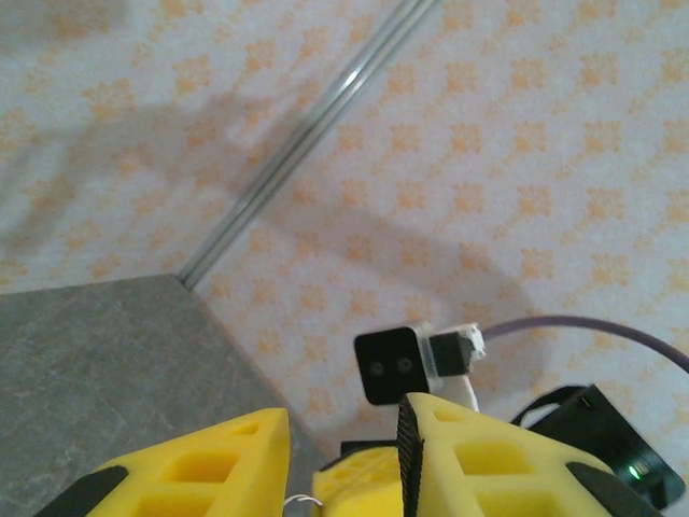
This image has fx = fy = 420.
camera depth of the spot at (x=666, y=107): 57.1cm
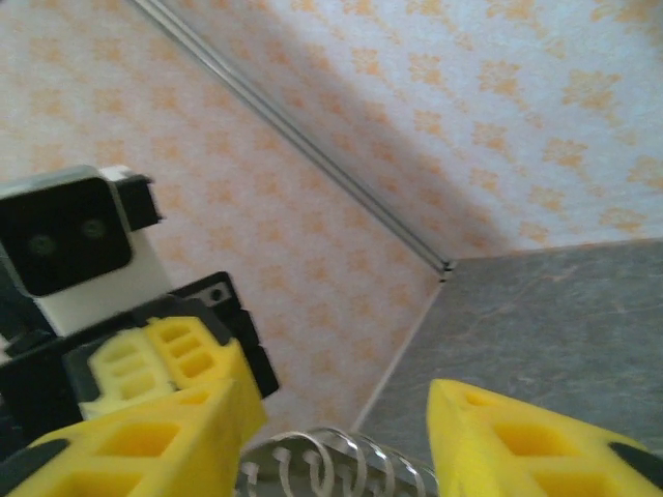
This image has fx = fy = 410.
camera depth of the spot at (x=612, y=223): 53.0cm
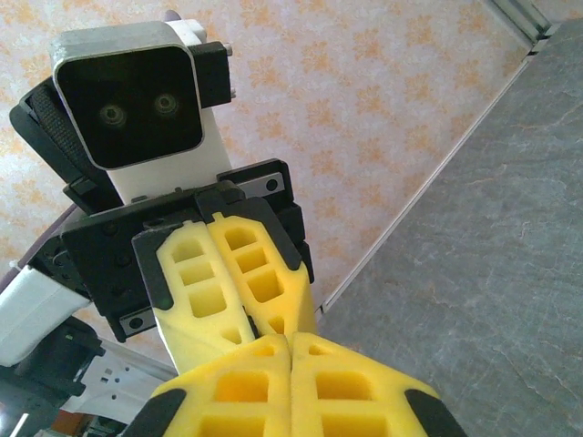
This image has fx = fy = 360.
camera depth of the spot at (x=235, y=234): 13.1cm
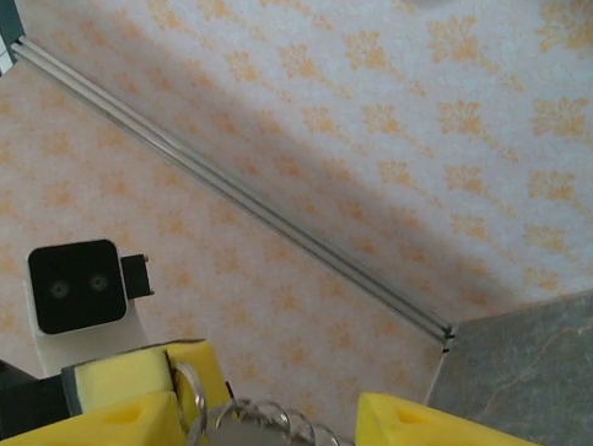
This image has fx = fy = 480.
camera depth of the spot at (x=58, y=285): 21.7cm
